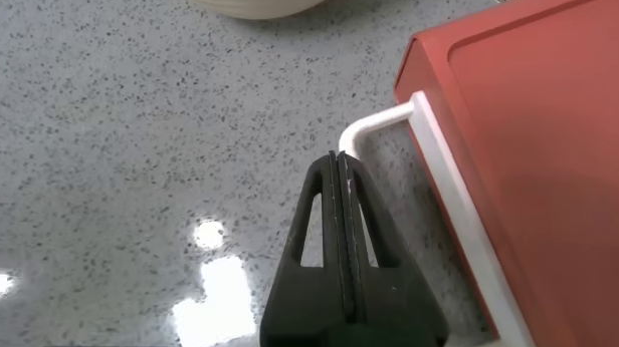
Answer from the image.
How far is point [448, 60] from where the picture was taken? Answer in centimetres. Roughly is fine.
approx. 17 cm

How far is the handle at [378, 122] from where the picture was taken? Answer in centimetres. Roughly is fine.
approx. 20 cm

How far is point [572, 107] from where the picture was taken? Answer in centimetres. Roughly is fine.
approx. 15 cm

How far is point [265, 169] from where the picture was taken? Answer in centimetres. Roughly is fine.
approx. 25 cm

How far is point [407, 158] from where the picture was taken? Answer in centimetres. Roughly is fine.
approx. 24 cm

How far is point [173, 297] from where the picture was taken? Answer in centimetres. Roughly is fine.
approx. 23 cm

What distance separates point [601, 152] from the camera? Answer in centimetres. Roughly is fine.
approx. 15 cm

